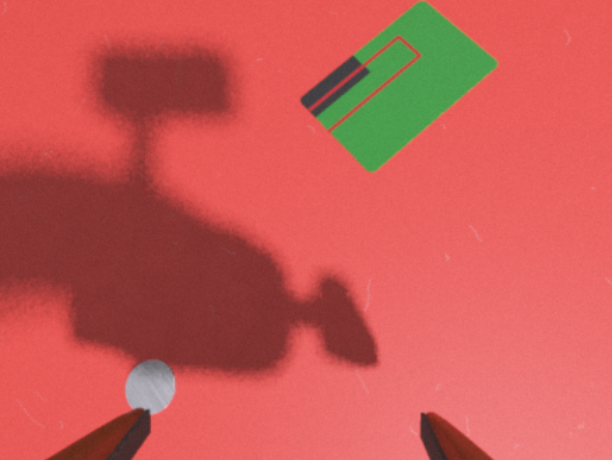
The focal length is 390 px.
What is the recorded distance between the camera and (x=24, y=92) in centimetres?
21.3

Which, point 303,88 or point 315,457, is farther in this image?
point 303,88

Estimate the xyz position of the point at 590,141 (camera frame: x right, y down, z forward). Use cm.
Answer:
(13.1, -4.1, 17.8)

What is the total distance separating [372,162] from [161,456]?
15.7cm

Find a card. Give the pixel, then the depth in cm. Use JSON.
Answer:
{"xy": [397, 84], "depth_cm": 19.3}

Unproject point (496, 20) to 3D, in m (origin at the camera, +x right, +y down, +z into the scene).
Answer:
(0.097, -0.107, 0.196)

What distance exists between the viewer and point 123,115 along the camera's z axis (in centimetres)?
20.5

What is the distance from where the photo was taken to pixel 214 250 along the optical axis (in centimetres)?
18.5

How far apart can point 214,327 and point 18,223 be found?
11.3 centimetres

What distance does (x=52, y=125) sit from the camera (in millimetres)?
207

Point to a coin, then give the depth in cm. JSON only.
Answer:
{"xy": [151, 386], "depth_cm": 17.3}

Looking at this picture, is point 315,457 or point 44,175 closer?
point 315,457

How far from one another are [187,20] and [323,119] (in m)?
0.10

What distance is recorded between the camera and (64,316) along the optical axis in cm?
18.5

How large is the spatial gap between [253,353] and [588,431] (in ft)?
0.45

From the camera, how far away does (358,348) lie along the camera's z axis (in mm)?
170

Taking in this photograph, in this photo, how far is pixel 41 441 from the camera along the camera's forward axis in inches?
6.87

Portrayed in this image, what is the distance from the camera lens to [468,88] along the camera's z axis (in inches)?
7.42
